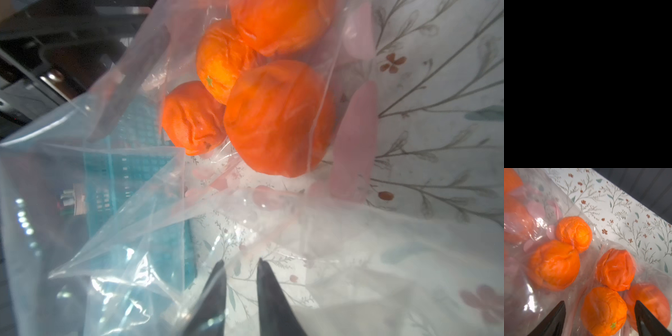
L/R offset to the orange at pixel (603, 312) from the tips?
Right by 0.5 cm

What is the projected distance from the fingertips to the orange at pixel (603, 312) along the approach direction?
(1) 1.6 cm
(2) 3.1 cm
1

